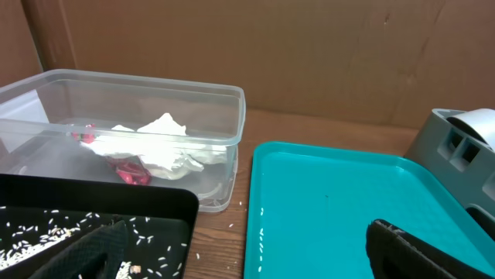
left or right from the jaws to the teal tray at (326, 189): right
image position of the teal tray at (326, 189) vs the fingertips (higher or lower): higher
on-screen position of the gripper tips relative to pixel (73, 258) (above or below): above
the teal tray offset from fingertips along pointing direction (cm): 23.7
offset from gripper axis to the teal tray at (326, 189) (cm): right by 11.7 / down by 16.1
